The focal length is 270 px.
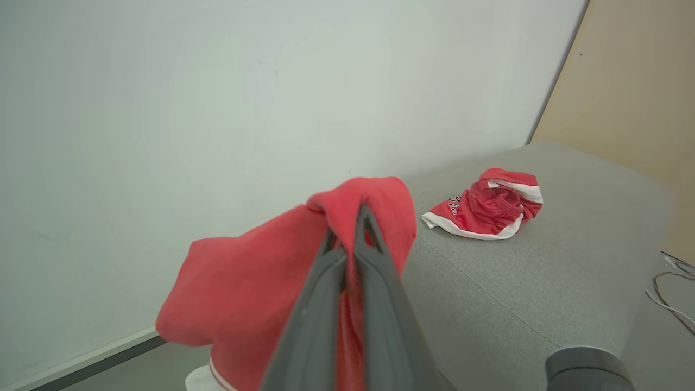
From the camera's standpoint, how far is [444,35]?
2.336ft

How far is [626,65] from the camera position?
960 millimetres

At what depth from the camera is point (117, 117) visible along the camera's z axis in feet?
1.300

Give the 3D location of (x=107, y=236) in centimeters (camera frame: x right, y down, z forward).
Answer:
(-43.8, 5.3, 46.3)

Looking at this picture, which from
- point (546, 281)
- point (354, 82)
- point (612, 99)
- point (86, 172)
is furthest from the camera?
point (612, 99)

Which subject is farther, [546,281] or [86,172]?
[546,281]

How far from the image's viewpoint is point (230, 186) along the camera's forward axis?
564 mm

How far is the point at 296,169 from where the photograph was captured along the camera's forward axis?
64.5 cm

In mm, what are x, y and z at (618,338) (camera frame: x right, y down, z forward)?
(452, 220, 413)

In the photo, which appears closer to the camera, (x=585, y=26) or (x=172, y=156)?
(x=172, y=156)

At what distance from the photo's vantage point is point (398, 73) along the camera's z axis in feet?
2.259

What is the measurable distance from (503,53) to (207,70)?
3.154 ft

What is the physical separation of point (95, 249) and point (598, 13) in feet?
5.843

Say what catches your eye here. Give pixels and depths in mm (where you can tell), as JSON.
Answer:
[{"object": "grey seat", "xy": [516, 292], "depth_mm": 458}, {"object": "red garment", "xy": [245, 288]}]

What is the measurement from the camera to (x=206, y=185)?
0.532 meters

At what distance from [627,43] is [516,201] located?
104.1cm

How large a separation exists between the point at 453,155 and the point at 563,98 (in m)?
0.655

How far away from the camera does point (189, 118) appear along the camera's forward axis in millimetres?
459
